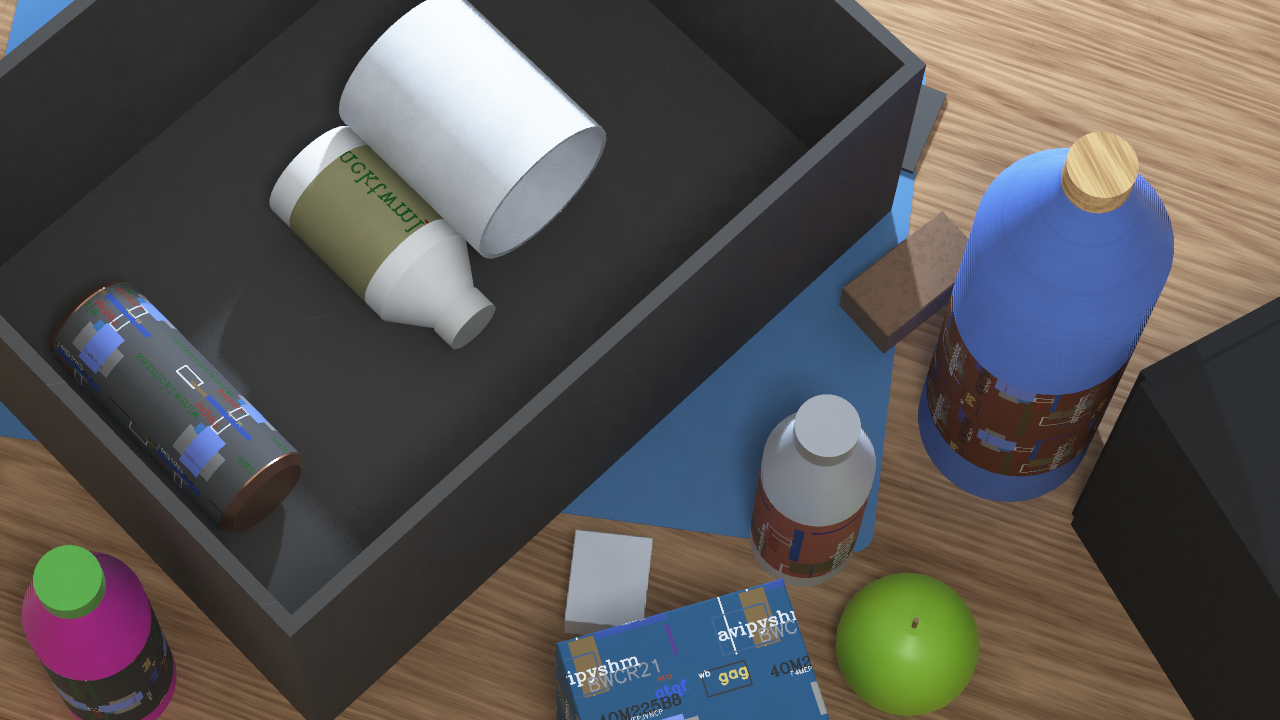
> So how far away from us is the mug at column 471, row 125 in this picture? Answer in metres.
1.5
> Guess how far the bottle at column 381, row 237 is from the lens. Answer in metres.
1.6
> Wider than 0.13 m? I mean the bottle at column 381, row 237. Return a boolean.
False
